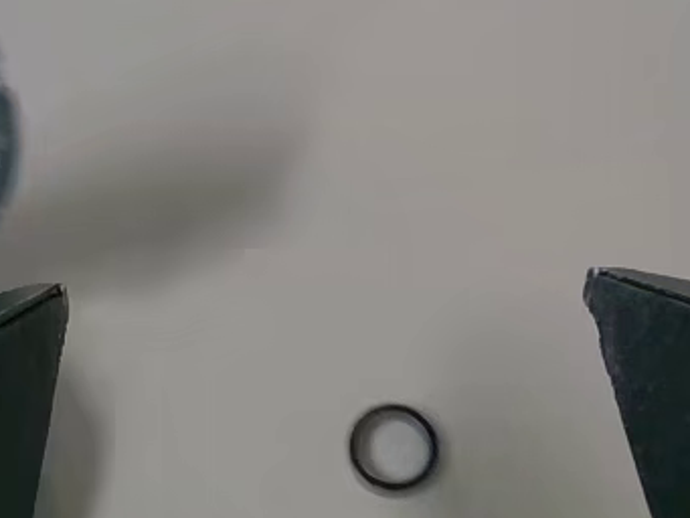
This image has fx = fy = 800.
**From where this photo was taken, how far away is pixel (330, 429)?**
18.5 centimeters.

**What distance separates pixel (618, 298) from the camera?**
10.4 centimeters.

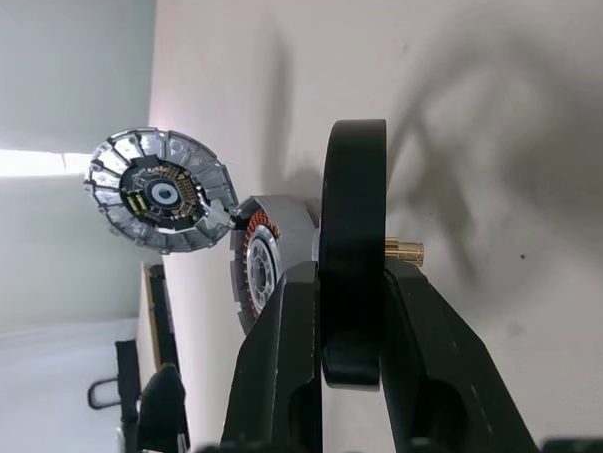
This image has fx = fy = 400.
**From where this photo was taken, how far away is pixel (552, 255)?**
10.7 centimeters.

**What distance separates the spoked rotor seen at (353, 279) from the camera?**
8.6 centimeters.

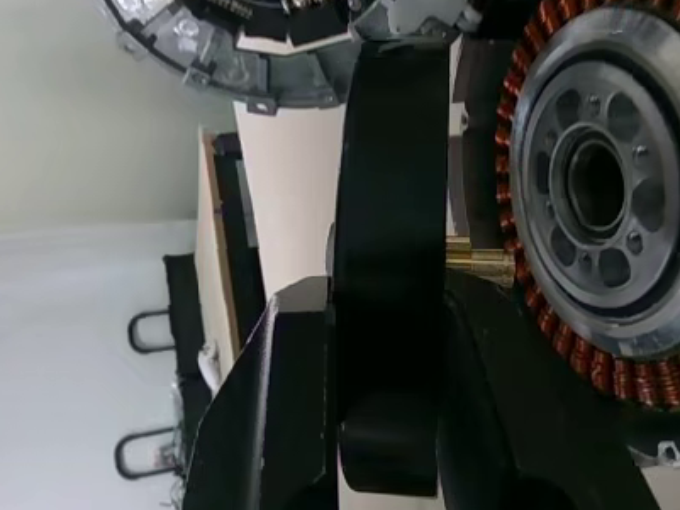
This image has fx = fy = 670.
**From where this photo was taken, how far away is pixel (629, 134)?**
10.8 centimeters.

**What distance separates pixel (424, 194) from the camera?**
8.6 centimeters.

